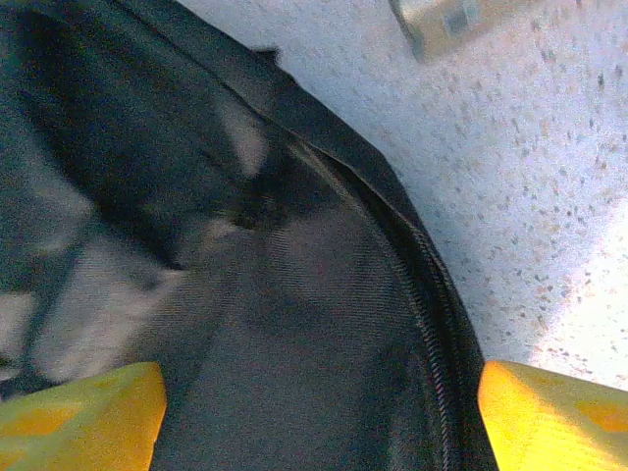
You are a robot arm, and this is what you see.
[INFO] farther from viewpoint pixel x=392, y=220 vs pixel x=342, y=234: Pixel x=342, y=234.
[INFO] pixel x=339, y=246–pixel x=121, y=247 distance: 115 mm.
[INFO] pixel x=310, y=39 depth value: 230 mm.
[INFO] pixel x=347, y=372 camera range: 177 mm.
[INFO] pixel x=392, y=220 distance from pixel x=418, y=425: 88 mm.
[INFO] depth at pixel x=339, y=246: 180 mm.
